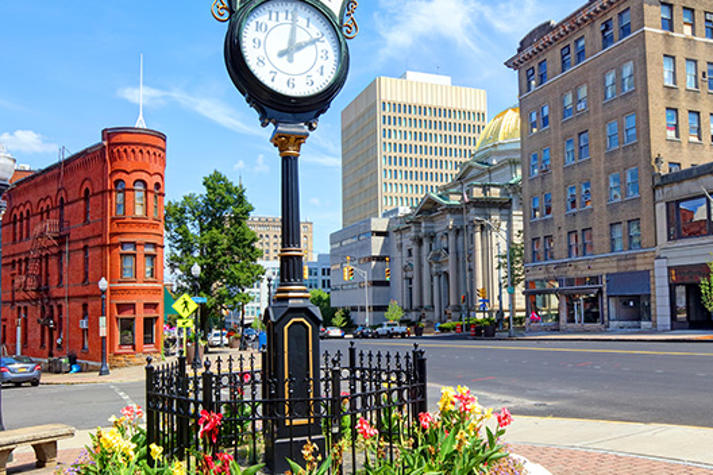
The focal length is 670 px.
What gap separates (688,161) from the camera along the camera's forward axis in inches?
1719

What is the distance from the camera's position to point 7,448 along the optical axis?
357 inches

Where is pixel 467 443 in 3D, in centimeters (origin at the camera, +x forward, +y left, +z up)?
(593, -101, -186)

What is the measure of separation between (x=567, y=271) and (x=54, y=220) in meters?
36.1

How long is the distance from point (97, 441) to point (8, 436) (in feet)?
14.7

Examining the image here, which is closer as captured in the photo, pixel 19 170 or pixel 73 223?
pixel 73 223

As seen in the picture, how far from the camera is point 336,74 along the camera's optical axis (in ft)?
24.2

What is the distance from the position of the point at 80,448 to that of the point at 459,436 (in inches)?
312

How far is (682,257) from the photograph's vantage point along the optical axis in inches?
1595

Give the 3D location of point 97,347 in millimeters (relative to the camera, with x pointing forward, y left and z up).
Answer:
(37331, 14307, -6139)

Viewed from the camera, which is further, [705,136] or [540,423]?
[705,136]

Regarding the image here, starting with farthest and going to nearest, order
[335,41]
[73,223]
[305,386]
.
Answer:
[73,223]
[335,41]
[305,386]

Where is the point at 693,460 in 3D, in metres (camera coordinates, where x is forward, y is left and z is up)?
(7.80, -4.06, -2.70)

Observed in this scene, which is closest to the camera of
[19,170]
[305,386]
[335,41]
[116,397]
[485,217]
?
[305,386]

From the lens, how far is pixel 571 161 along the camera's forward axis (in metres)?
50.5

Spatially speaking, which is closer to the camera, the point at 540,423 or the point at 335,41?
the point at 335,41

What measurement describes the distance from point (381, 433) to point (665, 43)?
44533 millimetres

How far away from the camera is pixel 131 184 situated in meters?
37.1

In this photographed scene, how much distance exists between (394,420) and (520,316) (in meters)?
67.0

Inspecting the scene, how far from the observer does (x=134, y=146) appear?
122ft

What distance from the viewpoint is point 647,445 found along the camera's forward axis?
28.9ft

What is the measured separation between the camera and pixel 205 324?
49184 millimetres

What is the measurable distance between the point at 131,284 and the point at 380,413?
3323 cm
